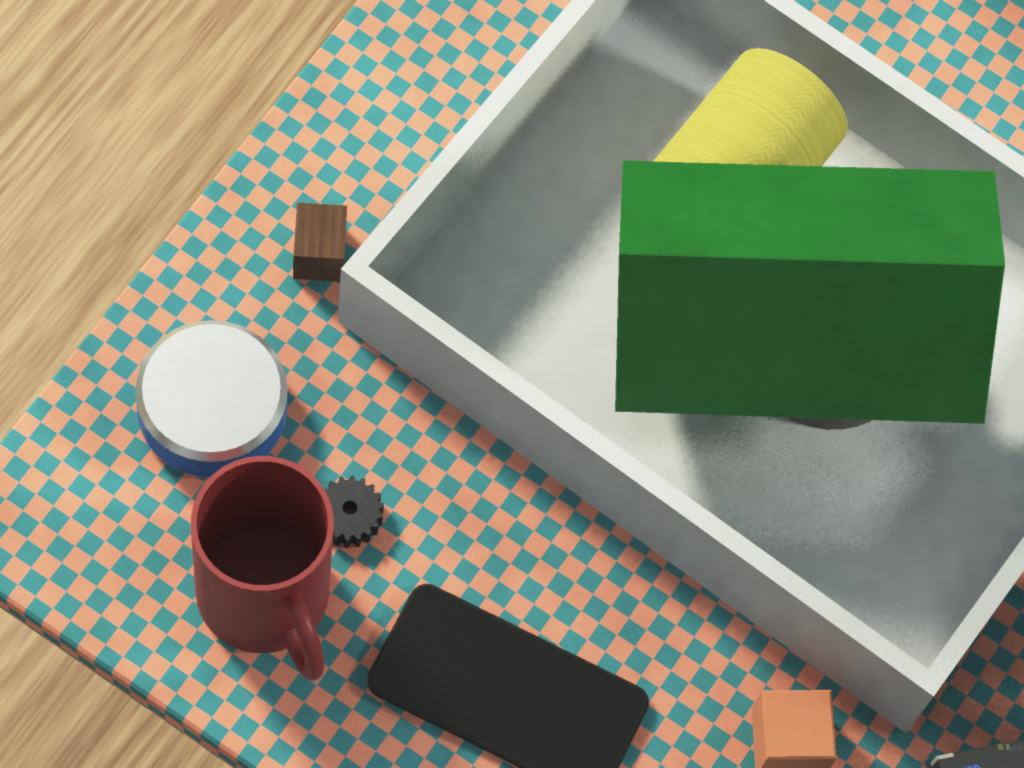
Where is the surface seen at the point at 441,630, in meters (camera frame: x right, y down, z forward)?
(-0.039, 0.137, 1.669)

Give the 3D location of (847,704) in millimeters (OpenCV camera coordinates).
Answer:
(187, 179, 1679)

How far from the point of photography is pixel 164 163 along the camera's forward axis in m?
2.502

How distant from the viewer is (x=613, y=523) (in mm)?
1708

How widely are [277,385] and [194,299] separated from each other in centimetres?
9.0

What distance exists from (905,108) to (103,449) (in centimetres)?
50.3

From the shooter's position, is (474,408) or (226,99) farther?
(226,99)

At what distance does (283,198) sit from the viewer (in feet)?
5.801

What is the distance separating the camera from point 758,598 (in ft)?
5.440

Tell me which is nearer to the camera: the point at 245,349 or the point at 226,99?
the point at 245,349

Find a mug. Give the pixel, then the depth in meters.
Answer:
[264, 545], 1.683 meters

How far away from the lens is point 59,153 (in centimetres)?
249.8

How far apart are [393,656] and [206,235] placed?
0.279 meters

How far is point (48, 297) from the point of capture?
245.0cm

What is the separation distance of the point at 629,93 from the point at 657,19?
5.4 cm

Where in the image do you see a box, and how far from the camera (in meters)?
[807,291], 1.587 meters

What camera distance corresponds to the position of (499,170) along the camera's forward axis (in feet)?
5.847

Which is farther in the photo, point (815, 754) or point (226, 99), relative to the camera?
point (226, 99)

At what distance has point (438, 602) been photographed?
1.674m
